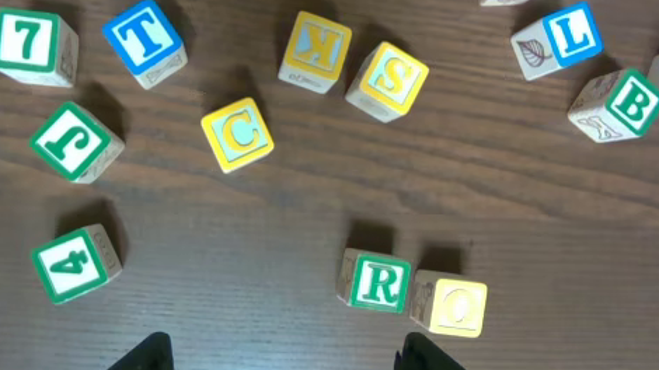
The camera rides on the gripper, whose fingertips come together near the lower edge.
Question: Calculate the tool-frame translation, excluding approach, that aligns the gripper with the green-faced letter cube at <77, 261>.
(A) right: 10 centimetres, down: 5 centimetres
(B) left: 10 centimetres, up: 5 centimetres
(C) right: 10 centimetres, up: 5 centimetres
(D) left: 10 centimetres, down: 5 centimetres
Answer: (D)

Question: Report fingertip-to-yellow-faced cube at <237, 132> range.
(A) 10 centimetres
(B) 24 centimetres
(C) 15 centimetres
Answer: (C)

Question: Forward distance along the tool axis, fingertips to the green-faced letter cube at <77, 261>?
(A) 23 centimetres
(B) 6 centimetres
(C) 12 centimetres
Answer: (C)

